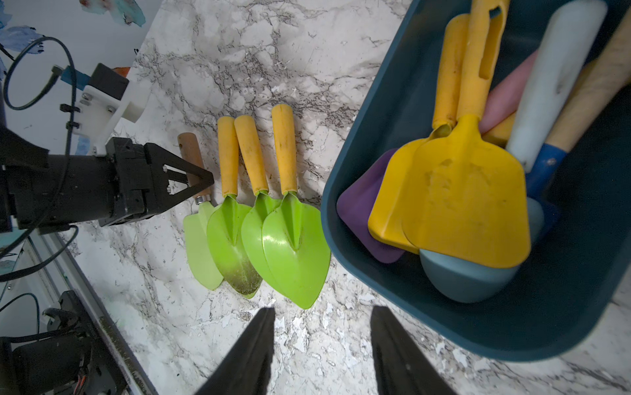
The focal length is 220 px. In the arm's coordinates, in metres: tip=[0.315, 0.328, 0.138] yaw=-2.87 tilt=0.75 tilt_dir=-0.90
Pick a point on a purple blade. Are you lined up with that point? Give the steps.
Purple blade: at (356, 202)
Going straight down, the gripper lands at: (363, 281)
Gap right in the image ~ 0.003 m
Gap up in the image ~ 0.066 m
Image right, in the arm's axes = (cos(yaw), sin(yaw)) = (cos(-2.87), sin(-2.87)) = (-0.963, -0.268)
Image up, in the arm's axes = (-sin(yaw), cos(yaw)) = (0.268, -0.963)
Move = gap right * image right + gap up * image up = 0.003 * (-0.963, -0.268) + 0.066 * (0.268, -0.963) = (0.015, -0.064) m
Goal = tip + move = (0.315, 0.328) + (0.015, -0.064) = (0.330, 0.264) m
Length of the move = sqrt(0.015**2 + (-0.064)**2) = 0.066 m
Lined up (within 0.02 m)? 0.066 >= 0.02, so no
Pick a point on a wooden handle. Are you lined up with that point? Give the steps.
Wooden handle: at (187, 139)
Going straight down, the gripper lands at: (363, 281)
Gap right in the image ~ -0.213 m
Gap up in the image ~ 0.156 m
Image right, in the arm's axes = (cos(yaw), sin(yaw)) = (cos(-2.87), sin(-2.87)) = (-0.963, -0.268)
Image up, in the arm's axes = (-sin(yaw), cos(yaw)) = (0.268, -0.963)
Move = gap right * image right + gap up * image up = -0.213 * (-0.963, -0.268) + 0.156 * (0.268, -0.963) = (0.247, -0.093) m
Goal = tip + move = (0.315, 0.328) + (0.247, -0.093) = (0.562, 0.235) m
Length of the move = sqrt(0.247**2 + (-0.093)**2) = 0.264 m
Lined up (within 0.02 m)? 0.264 >= 0.02, so no
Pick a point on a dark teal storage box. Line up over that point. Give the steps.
Dark teal storage box: at (533, 321)
Going straight down, the gripper lands at: (363, 281)
Gap right in the image ~ 0.108 m
Gap up in the image ~ -0.010 m
Image right, in the arm's axes = (cos(yaw), sin(yaw)) = (cos(-2.87), sin(-2.87)) = (-0.963, -0.268)
Image up, in the arm's axes = (-sin(yaw), cos(yaw)) = (0.268, -0.963)
Move = gap right * image right + gap up * image up = 0.108 * (-0.963, -0.268) + (-0.010) * (0.268, -0.963) = (-0.107, -0.019) m
Goal = tip + move = (0.315, 0.328) + (-0.107, -0.019) = (0.208, 0.309) m
Length of the move = sqrt((-0.107)**2 + (-0.019)**2) = 0.109 m
Lined up already (within 0.02 m)? 0.109 >= 0.02, so no
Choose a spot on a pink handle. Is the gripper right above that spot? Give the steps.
Pink handle: at (504, 96)
Going straight down, the gripper lands at: (363, 281)
Gap right in the image ~ 0.118 m
Gap up in the image ~ 0.135 m
Image right, in the arm's axes = (cos(yaw), sin(yaw)) = (cos(-2.87), sin(-2.87)) = (-0.963, -0.268)
Image up, in the arm's axes = (-sin(yaw), cos(yaw)) = (0.268, -0.963)
Move = gap right * image right + gap up * image up = 0.118 * (-0.963, -0.268) + 0.135 * (0.268, -0.963) = (-0.077, -0.162) m
Goal = tip + move = (0.315, 0.328) + (-0.077, -0.162) = (0.238, 0.166) m
Length of the move = sqrt((-0.077)**2 + (-0.162)**2) = 0.179 m
Lined up (within 0.02 m)? 0.179 >= 0.02, so no
